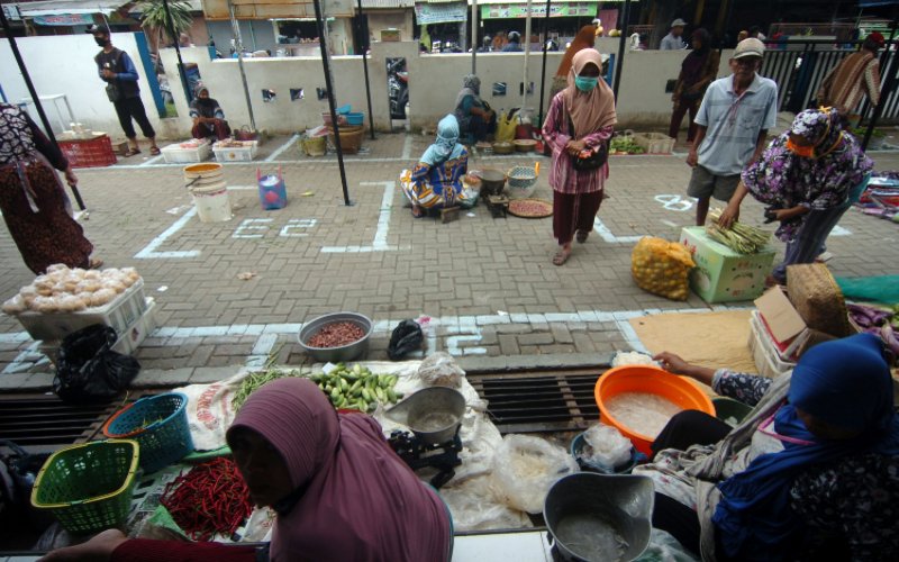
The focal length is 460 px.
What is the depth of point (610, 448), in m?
2.727
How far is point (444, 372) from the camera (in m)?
3.633
